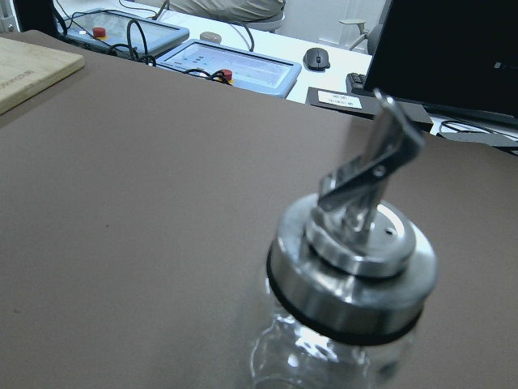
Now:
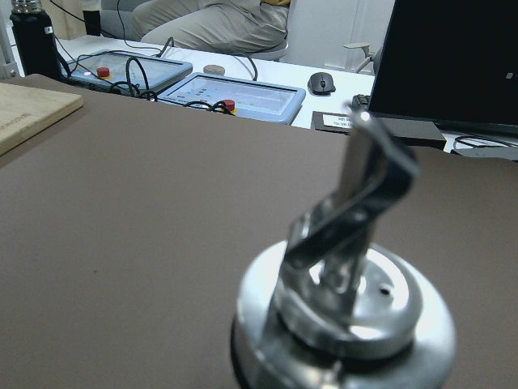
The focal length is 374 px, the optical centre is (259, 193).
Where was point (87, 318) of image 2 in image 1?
[103, 265]
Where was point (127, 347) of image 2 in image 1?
[140, 292]
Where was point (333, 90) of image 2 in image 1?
[328, 66]
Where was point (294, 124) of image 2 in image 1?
[289, 98]
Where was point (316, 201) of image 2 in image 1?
[310, 173]
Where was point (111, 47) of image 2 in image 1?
[105, 6]
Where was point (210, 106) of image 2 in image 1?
[209, 75]
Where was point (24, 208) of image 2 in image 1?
[34, 164]
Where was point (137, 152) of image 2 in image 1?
[140, 116]
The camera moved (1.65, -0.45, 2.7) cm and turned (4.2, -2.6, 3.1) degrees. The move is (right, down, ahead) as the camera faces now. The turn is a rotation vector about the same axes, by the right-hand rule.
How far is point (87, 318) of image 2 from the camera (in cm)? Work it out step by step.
Match in image 1: (103, 265)
Lens distortion: small
Without the rotation = (103, 265) rotated by (-4.2, 2.6, -3.1) degrees = (125, 300)
Disparity in x = 125 - 87 = 38 px
Pixels from centre = 125 - 259 = -134 px
Depth = (focal length · move right - pixels from centre · move ahead) / disparity = (374 · 1.65 - (-134) · 2.7) / 38 = (617.1 - (-361.8)) / 38 = 978.9 / 38 = 25.8 cm
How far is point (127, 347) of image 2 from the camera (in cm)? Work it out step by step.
Match in image 1: (140, 292)
Lens distortion: small
Without the rotation = (140, 292) rotated by (-4.2, 2.6, -3.1) degrees = (162, 326)
Disparity in x = 162 - 127 = 35 px
Pixels from centre = 162 - 259 = -97 px
Depth = (focal length · move right - pixels from centre · move ahead) / disparity = (374 · 1.65 - (-97) · 2.7) / 35 = (617.1 - (-261.9)) / 35 = 879 / 35 = 25.1 cm
